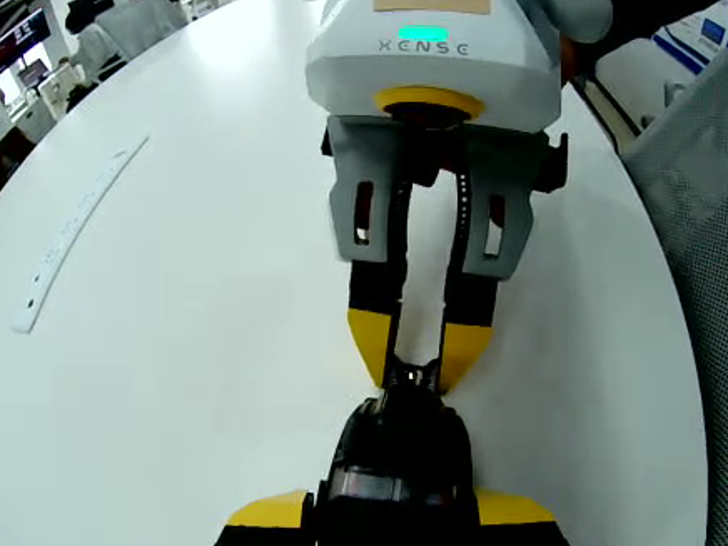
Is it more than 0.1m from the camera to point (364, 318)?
yes
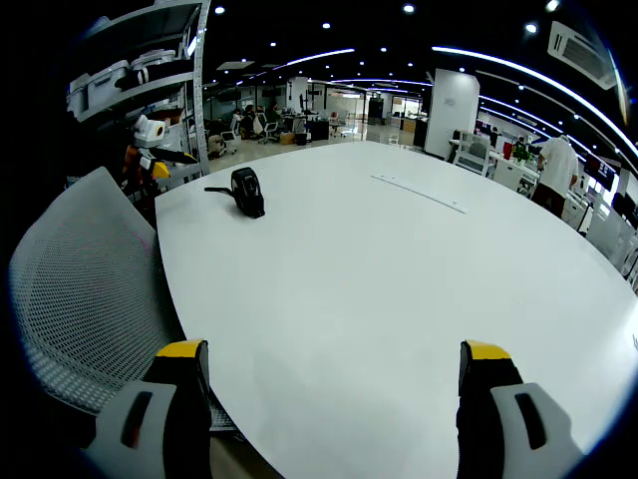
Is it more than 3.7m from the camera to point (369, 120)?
yes
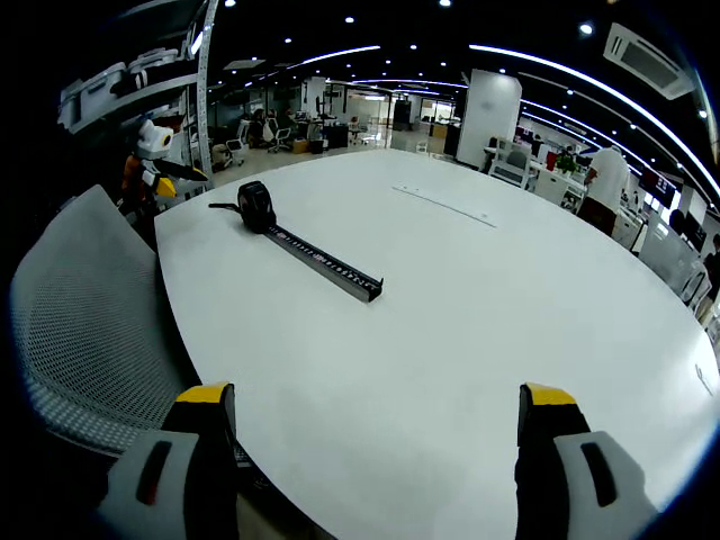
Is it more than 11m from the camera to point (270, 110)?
no
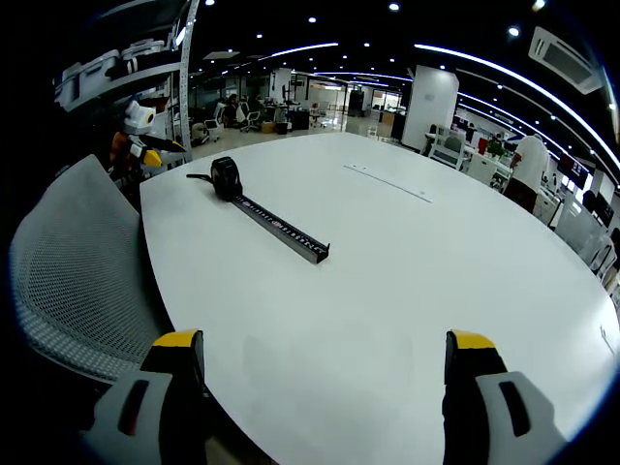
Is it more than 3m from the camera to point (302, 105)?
yes
